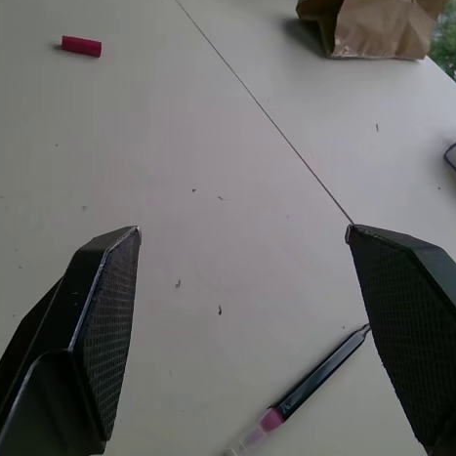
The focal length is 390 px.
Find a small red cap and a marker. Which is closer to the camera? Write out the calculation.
Small red cap: at (73, 45), depth ≈ 33.6 cm
Marker: at (252, 440), depth ≈ 20.4 cm
Comparison: 20.4 < 33.6
Closer: marker
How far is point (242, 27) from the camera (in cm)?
45.9
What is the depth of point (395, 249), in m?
0.08
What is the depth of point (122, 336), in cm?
8.3
